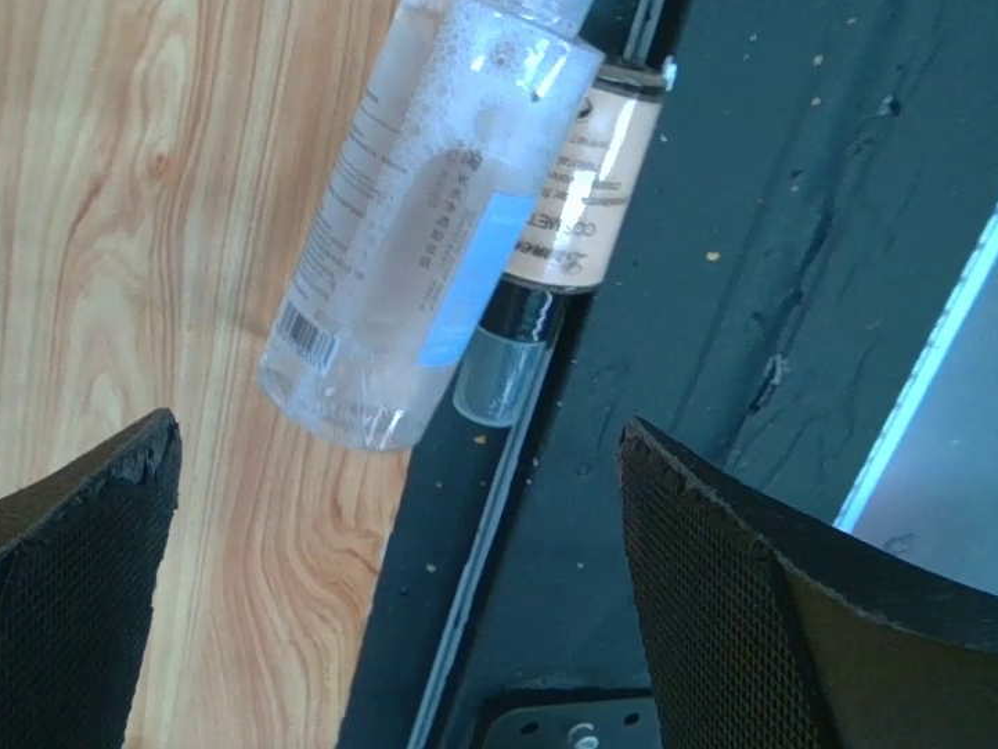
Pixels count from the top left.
Euclidean distance to the beige tube located at (569,215) from fingertips	81 mm
